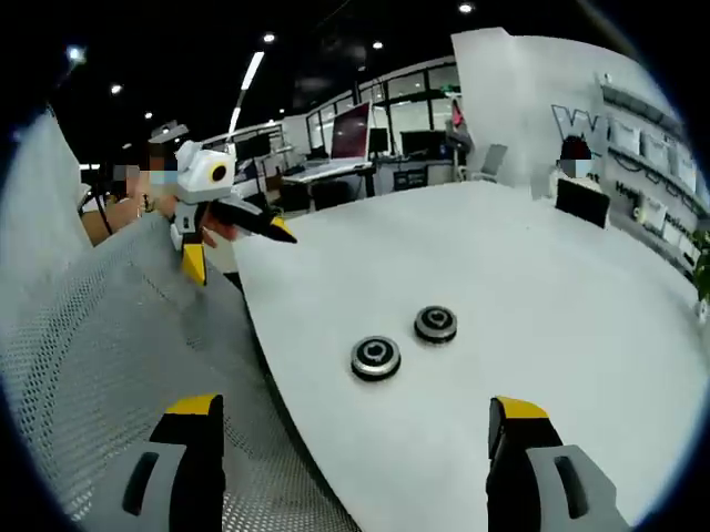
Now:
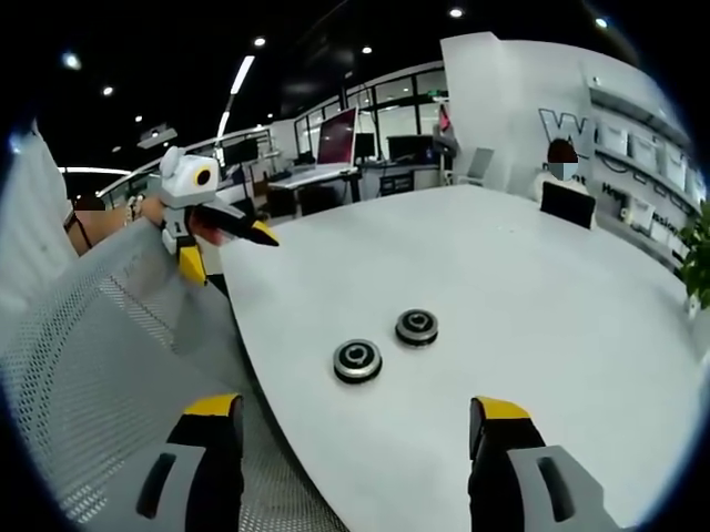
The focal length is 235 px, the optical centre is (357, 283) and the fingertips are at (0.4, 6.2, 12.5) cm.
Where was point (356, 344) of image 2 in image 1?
[375, 340]
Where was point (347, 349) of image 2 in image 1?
[366, 346]
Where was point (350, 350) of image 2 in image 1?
[368, 347]
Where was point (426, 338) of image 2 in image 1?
[445, 336]
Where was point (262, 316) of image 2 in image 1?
[278, 312]
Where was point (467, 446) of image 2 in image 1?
[486, 445]
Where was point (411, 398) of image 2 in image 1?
[429, 397]
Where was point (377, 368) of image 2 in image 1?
[396, 366]
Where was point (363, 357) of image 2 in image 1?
[381, 354]
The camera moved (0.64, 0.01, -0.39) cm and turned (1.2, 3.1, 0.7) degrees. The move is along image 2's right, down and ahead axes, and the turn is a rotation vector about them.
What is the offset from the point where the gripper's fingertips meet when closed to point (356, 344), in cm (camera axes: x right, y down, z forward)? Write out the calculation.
Match in image 1: (375, 340)
Lens distortion: small
Corrected for the turn = (375, 340) rotated by (-1.2, -3.1, -0.7) degrees = (363, 345)
Disparity in x = 363 - 356 = 7 px, too small to triangulate
Depth: about 21.5 cm
Right of the camera = (x - centre x) * depth / focal length = (356 - 357) * 21.5 / 235 = -0.1 cm
Down from the camera = (y - centre y) * depth / focal length = (344 - 283) * 21.5 / 235 = 5.6 cm
From the fingertips = (right, down, depth) - fingertips = (-0.1, 5.6, 21.5) - (0.4, 6.2, 12.5) = (-0.5, -0.6, 9.0) cm
Would the fingertips close on that exact spot? no
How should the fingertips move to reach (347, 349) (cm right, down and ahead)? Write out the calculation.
Match in image 1: (366, 346)
Lens distortion: small
Corrected for the turn = (366, 346) rotated by (-1.2, -3.1, -0.7) degrees = (354, 351)
Disparity in x = 354 - 347 = 7 px, too small to triangulate
Depth: about 21.0 cm
Right of the camera = (x - centre x) * depth / focal length = (347 - 357) * 21.0 / 235 = -0.9 cm
Down from the camera = (y - centre y) * depth / focal length = (349 - 283) * 21.0 / 235 = 5.9 cm
From the fingertips = (right, down, depth) - fingertips = (-0.9, 5.9, 21.0) - (0.4, 6.2, 12.5) = (-1.3, -0.3, 8.5) cm
Would the fingertips close on that exact spot? no
